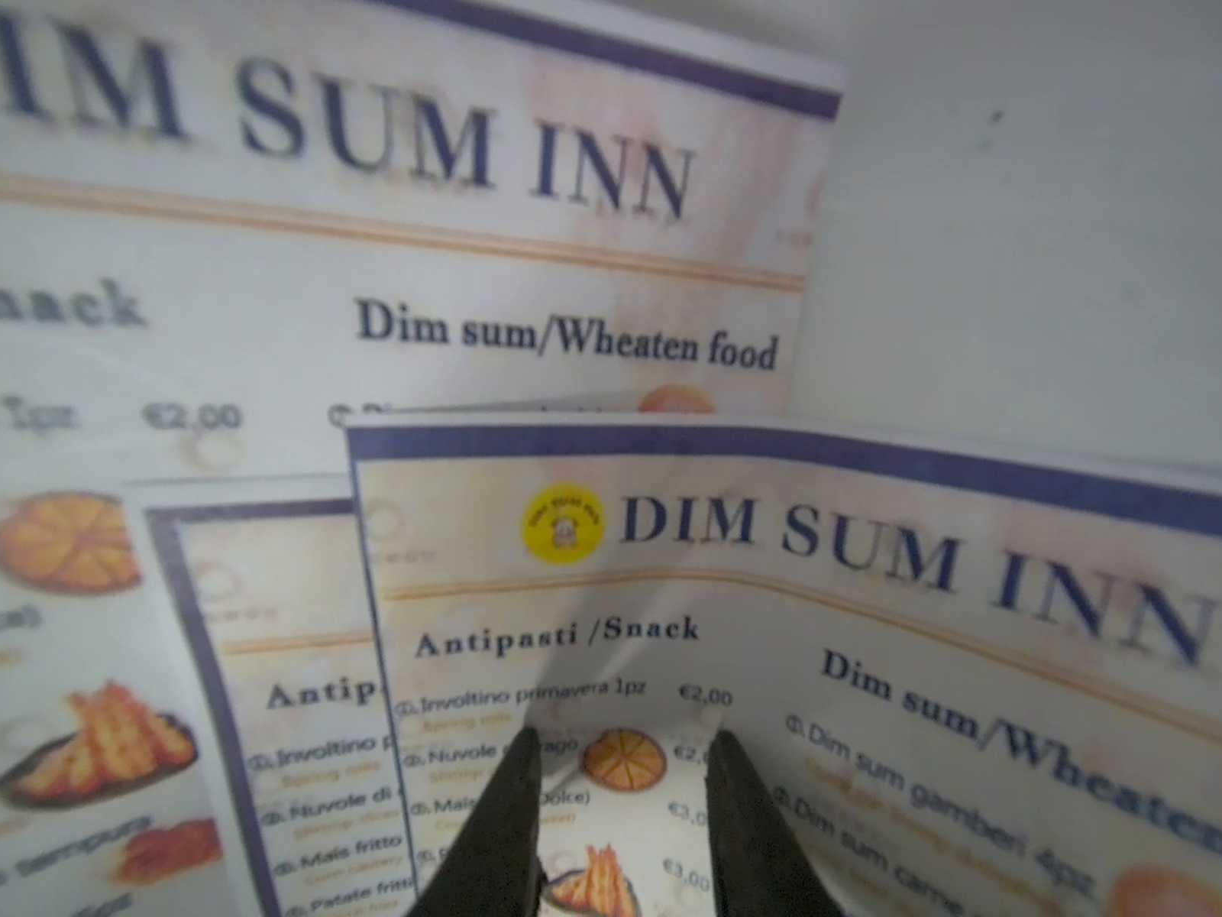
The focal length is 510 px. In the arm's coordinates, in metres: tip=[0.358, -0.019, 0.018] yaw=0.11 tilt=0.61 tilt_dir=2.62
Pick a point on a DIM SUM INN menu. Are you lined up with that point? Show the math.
DIM SUM INN menu: at (1053, 679)
Going straight down, the gripper lands at: (646, 753)
Error right in the picture: about 0.059 m
Error up in the picture: about 0.029 m
Picture right, in the arm's axes = (cos(yaw), sin(yaw)) = (cos(0.11), sin(0.11)) = (0.994, 0.110)
Picture up, in the arm's axes = (-sin(yaw), cos(yaw)) = (-0.110, 0.994)
Move = error right * picture right + error up * picture up = 0.059 * (0.994, 0.110) + 0.029 * (-0.110, 0.994) = (0.055, 0.035) m
Goal = tip + move = (0.358, -0.019) + (0.055, 0.035) = (0.413, 0.016) m
Length of the move = sqrt(0.055^2 + 0.035^2) = 0.065 m
Lined up (within 0.02 m)? 0.065 >= 0.02, so no
